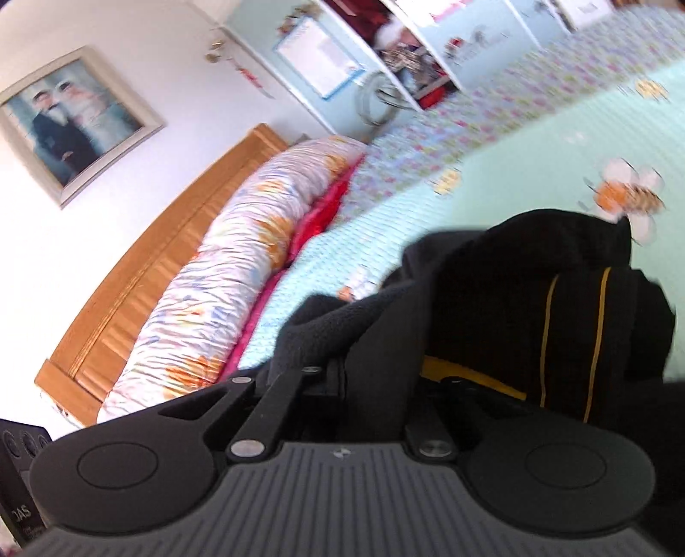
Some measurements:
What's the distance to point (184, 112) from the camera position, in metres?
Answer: Approx. 1.515 m.
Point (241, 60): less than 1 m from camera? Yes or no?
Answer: No.
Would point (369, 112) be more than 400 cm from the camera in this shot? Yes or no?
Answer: No.
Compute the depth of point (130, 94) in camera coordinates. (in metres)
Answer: Approx. 1.264 m.
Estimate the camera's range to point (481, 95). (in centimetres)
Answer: Approx. 98.2 cm.
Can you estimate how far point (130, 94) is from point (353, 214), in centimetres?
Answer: Approx. 149.9 cm.
